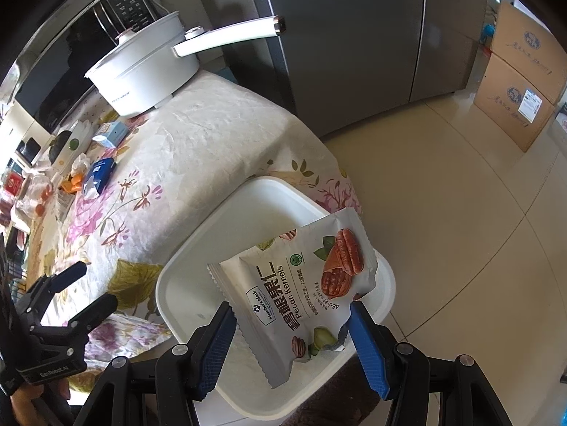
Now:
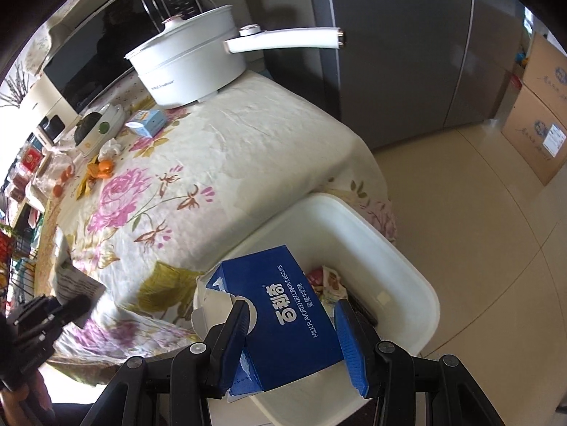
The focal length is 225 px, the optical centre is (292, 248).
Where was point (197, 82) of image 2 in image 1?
[151, 89]
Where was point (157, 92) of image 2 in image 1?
[117, 104]
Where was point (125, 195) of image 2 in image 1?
[93, 204]
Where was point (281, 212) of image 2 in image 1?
[225, 200]
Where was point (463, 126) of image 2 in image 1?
[432, 99]
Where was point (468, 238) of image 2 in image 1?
[443, 209]
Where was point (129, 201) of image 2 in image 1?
[97, 209]
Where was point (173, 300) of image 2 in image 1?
[141, 296]
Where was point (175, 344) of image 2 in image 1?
[154, 341]
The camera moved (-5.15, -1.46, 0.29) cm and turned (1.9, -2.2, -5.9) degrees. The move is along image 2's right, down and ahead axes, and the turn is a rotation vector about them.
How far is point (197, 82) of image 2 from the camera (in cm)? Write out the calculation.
Same point in image 1: (151, 89)
Lens distortion: too large to triangulate
Depth by eye ≈ 29.5 cm
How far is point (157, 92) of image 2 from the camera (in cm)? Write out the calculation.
Same point in image 1: (117, 104)
Lens distortion: too large to triangulate
Depth by eye ≈ 29.3 cm
